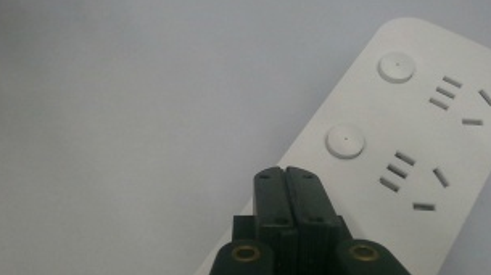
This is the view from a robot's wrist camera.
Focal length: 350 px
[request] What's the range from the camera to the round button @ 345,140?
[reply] 13.5 centimeters
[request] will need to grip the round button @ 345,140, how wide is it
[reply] 1.5 centimeters
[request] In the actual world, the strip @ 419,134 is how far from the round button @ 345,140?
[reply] 2.9 centimeters
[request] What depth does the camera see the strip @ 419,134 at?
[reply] 13.6 centimeters
